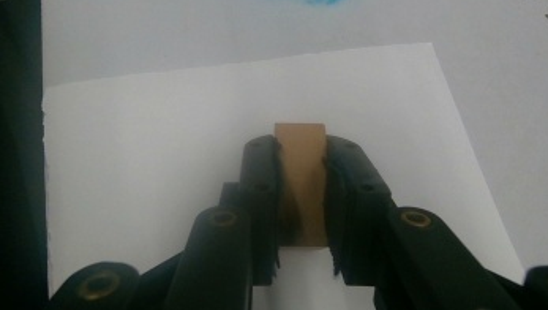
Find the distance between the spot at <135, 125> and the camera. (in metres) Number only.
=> 0.120
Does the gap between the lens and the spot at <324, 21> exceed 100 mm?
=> Yes
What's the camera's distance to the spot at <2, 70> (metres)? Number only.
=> 0.133
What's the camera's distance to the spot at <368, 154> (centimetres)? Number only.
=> 12.5
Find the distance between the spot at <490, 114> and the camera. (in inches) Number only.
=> 5.4
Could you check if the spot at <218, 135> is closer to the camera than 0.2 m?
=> Yes
